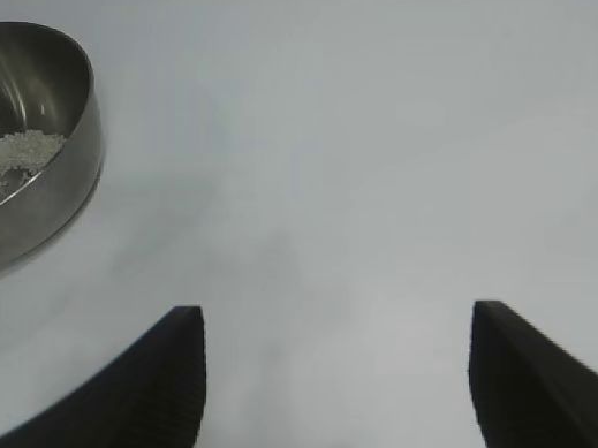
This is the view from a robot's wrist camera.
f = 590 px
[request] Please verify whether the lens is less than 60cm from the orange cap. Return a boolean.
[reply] No orange cap in view.
[request] Give the depth of the point at (114, 66) relative to the camera.
[reply] 52.6cm.
[request] Where along the depth axis is the point at (211, 286), counting from the camera?
[reply] 37.2cm.
[request] Find the depth of the rice container.
[reply] 37.9cm.
